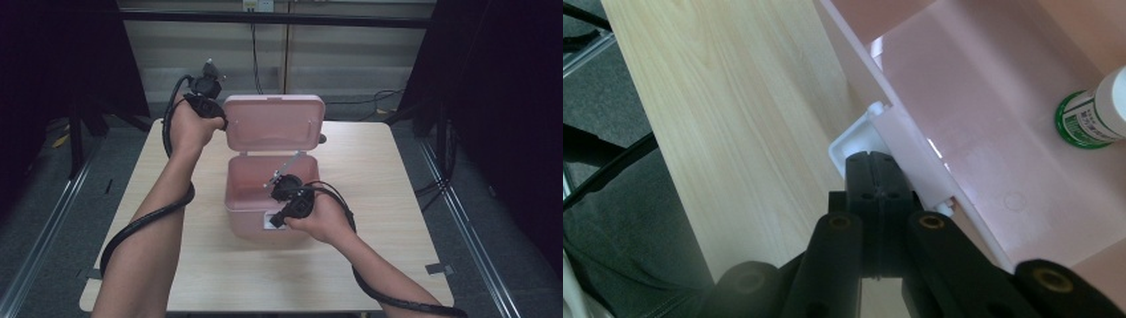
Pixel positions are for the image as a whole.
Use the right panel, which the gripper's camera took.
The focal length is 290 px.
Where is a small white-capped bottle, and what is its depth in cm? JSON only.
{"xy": [1093, 116], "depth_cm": 16.0}
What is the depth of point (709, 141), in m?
0.239
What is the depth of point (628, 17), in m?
0.272
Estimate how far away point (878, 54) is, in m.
0.219
